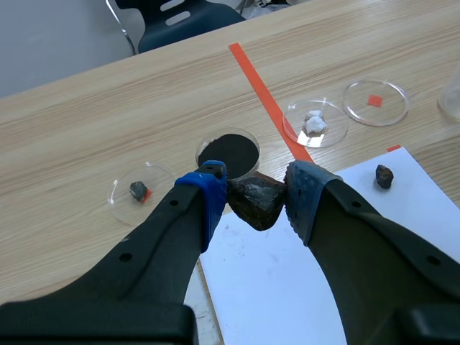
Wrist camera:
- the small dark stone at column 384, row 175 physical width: 2 cm
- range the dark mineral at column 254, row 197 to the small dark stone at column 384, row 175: 26 cm
